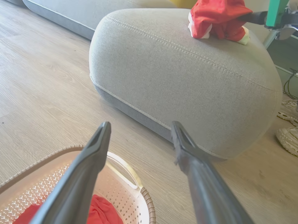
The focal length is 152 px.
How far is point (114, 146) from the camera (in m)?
0.514
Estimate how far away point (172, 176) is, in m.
0.485
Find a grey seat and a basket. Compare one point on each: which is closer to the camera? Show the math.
Grey seat: at (180, 78), depth ≈ 38.7 cm
Basket: at (134, 174), depth ≈ 28.2 cm
Compare the depths: 28.2 < 38.7
Closer to the camera: basket
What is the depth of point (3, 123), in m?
0.470
